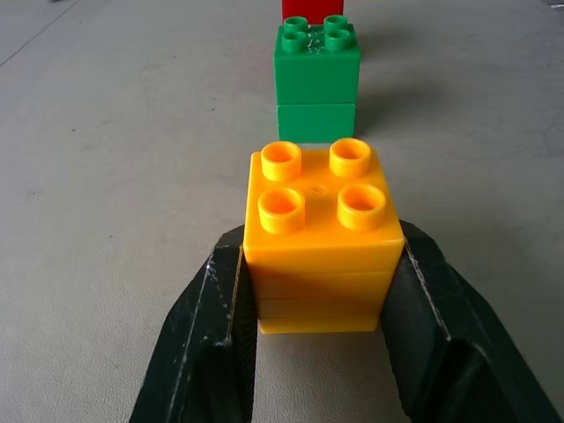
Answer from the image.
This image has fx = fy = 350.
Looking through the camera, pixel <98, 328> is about 10.1 centimeters away.
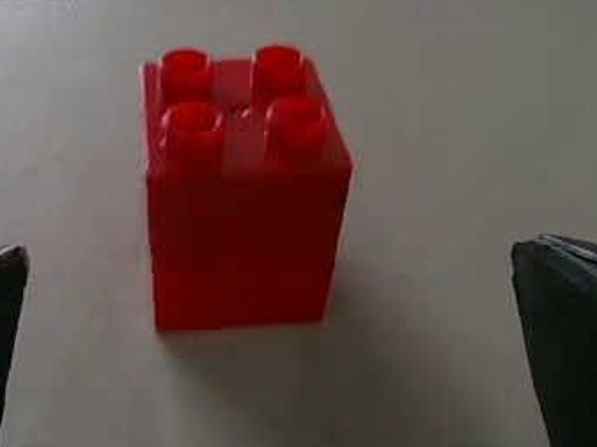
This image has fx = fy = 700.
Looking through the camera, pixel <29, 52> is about 18.4 centimeters away.
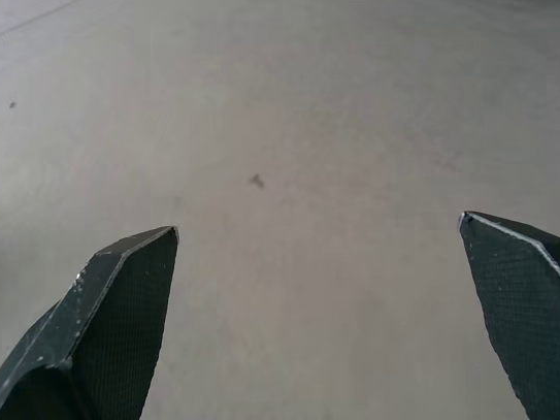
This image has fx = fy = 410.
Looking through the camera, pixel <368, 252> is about 17.6 centimeters away.
